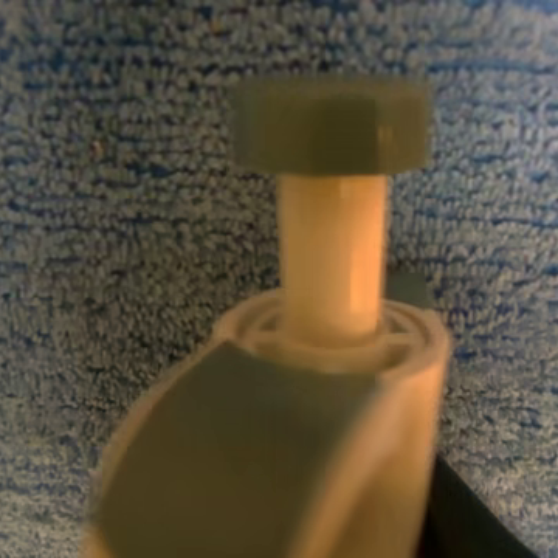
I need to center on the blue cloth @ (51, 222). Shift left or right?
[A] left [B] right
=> A
